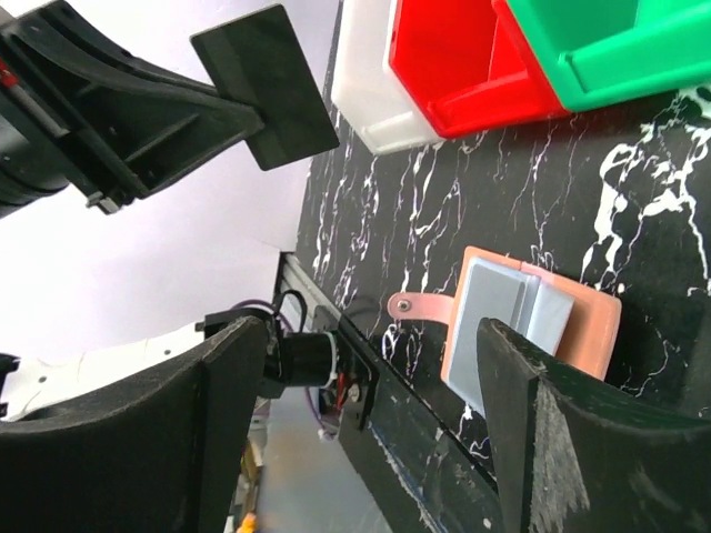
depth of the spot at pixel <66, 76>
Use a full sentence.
Along the camera's viewing axis, the spot at pixel <66, 76> is 25.5 cm out.
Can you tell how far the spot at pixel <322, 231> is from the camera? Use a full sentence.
The spot at pixel <322, 231> appears at a camera distance of 67.2 cm.
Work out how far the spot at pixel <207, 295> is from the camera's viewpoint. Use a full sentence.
The spot at pixel <207, 295> appears at a camera distance of 81.4 cm.
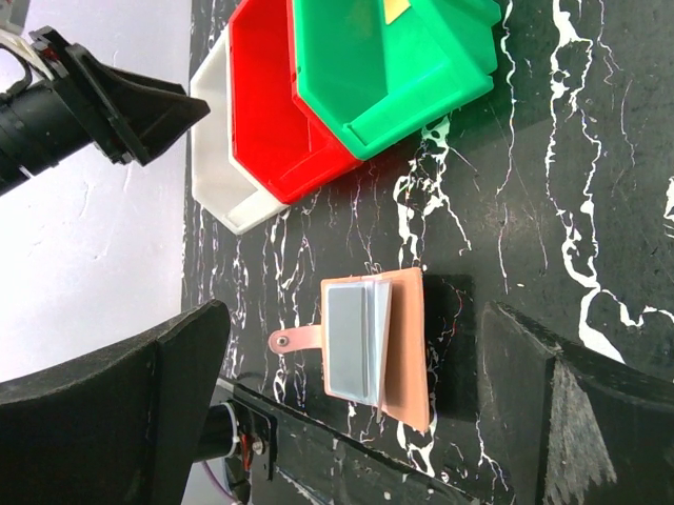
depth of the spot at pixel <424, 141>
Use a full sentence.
Along the camera's viewing axis, the spot at pixel <424, 141> is 32.8 cm out.
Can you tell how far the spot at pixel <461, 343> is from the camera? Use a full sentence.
The spot at pixel <461, 343> appears at a camera distance of 29.1 cm.
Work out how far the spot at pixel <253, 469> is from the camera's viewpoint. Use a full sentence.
The spot at pixel <253, 469> appears at a camera distance of 54.3 cm.
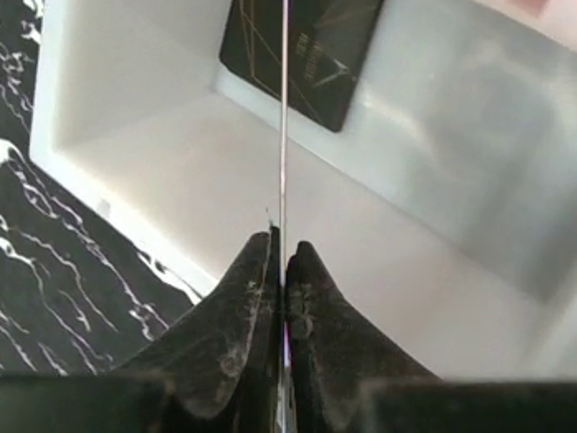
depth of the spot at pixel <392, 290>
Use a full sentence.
Along the camera's viewing axis, the spot at pixel <392, 290> is 22.1 cm out.
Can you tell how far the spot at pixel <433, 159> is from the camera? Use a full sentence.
The spot at pixel <433, 159> appears at a camera distance of 23.1 cm.
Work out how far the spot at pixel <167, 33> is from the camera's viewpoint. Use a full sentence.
The spot at pixel <167, 33> appears at a camera distance of 22.7 cm.
